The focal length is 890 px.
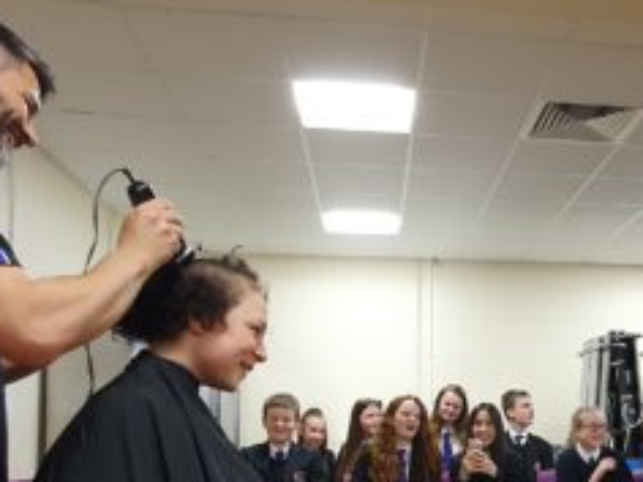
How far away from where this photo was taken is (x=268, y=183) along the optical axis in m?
6.32

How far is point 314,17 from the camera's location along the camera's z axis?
397cm

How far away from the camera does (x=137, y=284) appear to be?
4.08 ft

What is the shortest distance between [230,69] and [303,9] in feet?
2.34

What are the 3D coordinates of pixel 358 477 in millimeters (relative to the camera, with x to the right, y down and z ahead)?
(196, 1204, 4512)

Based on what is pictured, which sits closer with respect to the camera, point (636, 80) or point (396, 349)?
point (636, 80)

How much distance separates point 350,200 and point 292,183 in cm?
52

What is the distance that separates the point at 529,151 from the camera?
537 centimetres

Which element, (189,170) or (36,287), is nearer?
(36,287)

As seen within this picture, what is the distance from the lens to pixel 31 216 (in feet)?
19.0

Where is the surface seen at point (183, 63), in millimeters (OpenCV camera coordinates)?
(-562, -777, 4508)

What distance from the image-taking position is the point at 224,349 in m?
1.39

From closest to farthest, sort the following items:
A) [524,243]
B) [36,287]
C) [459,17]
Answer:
[36,287] < [459,17] < [524,243]

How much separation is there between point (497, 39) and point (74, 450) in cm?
317

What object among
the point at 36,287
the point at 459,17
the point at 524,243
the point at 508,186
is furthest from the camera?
the point at 524,243

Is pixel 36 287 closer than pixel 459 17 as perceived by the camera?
Yes

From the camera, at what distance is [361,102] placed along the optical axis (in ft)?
16.0

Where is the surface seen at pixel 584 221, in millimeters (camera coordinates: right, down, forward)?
(2073, -169, 6855)

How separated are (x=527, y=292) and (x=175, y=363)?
7356 millimetres

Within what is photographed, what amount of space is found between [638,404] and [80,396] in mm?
3992

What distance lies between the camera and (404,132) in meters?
5.19

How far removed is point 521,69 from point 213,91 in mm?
1526

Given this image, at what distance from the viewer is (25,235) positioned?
18.7ft
